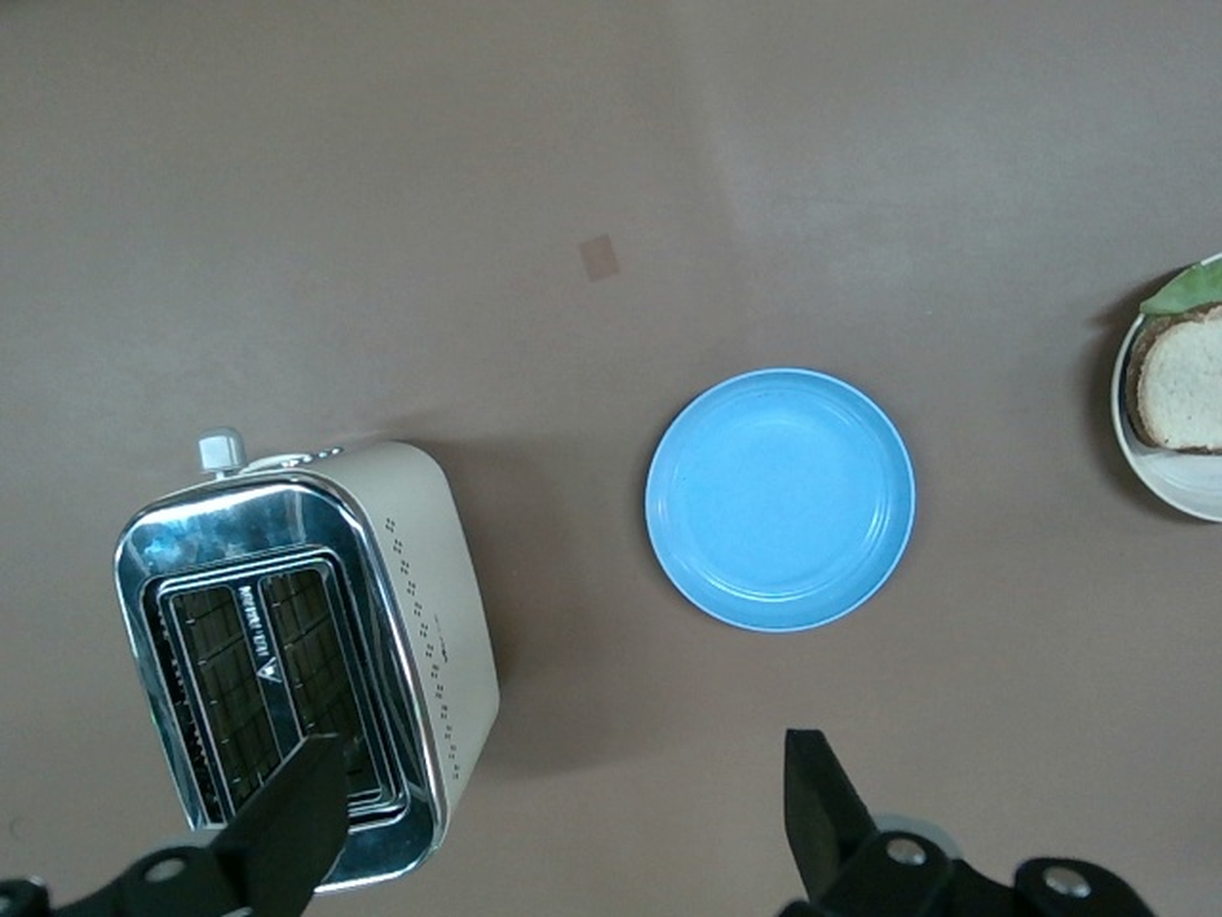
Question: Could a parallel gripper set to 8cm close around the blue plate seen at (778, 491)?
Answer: No

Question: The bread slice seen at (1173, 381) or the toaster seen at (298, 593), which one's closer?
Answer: Should be the toaster.

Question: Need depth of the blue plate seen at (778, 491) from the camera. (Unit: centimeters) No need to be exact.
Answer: Approximately 56cm.

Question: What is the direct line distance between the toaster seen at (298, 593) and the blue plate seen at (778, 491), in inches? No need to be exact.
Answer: It's about 13in.

